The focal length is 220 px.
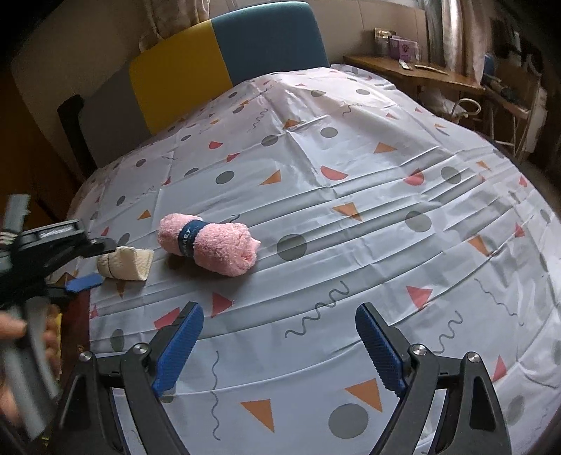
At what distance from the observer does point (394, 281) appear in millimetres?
171

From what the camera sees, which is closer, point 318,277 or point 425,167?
point 318,277

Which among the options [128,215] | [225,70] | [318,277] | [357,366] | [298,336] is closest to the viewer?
[357,366]

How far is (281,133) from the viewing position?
1.087ft

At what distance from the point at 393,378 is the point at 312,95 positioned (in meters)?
0.436

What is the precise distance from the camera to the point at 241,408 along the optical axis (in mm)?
138

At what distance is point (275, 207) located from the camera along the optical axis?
250mm

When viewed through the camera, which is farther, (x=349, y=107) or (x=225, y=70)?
(x=225, y=70)

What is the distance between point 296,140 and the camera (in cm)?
31.1

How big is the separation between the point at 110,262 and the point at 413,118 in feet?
1.769

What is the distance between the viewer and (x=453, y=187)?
199 millimetres

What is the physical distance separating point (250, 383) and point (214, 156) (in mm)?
357

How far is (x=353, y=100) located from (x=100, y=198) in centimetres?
64.1

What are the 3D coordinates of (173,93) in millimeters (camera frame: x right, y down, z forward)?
(-398, -568, 592)

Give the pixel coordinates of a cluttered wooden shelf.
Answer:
[421, 70]

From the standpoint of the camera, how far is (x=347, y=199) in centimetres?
23.3

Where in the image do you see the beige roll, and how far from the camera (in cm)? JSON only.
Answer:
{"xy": [126, 263], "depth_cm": 22.1}

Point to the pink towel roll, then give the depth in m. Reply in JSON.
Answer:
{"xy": [210, 245], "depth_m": 0.195}

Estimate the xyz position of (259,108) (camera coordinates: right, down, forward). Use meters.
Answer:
(-0.040, -0.284, 0.383)

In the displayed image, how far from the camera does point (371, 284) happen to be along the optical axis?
0.578 ft
